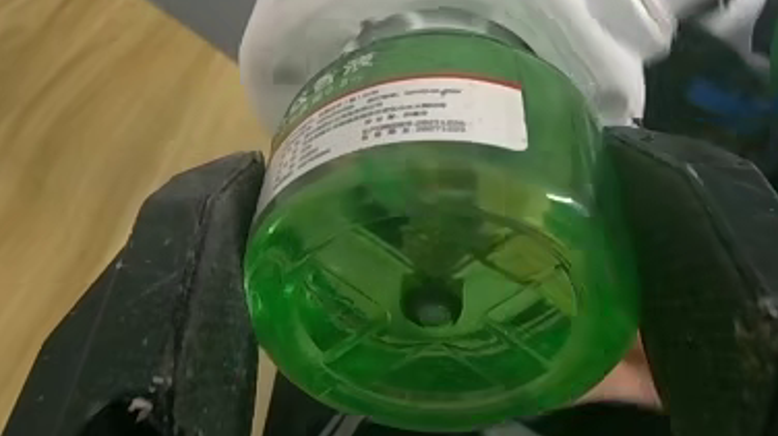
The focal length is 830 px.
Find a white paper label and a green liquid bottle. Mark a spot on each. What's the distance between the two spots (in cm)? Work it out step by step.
White paper label: at (425, 108), depth: about 8.7 cm
Green liquid bottle: at (439, 267), depth: about 8.7 cm
Gap across the image: about 1.7 cm
Depth gap = 8.7 - 8.7 = 0.0 cm
Distance = sqrt(gap across the image^2 + depth gap^2) = sqrt(1.7^2 + 0.0^2) = 1.7 cm
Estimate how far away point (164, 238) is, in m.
0.077
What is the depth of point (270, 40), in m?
0.114
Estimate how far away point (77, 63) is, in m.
0.474
